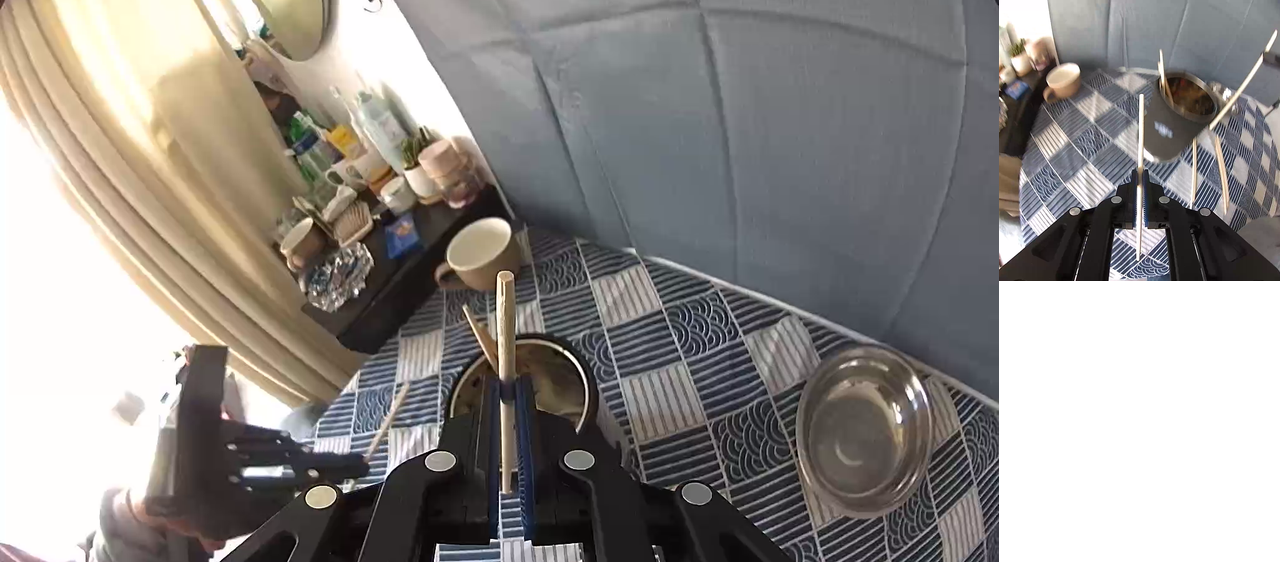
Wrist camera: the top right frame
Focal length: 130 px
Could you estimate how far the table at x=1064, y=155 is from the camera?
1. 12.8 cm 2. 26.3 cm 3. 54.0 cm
2
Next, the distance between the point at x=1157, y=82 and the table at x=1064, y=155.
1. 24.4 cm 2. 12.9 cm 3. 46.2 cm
1
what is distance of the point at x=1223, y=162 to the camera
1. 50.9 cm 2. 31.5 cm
2
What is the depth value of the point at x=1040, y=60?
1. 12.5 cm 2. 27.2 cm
2
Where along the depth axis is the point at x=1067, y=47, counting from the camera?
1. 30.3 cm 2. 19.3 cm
1
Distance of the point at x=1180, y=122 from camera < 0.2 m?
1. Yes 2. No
1
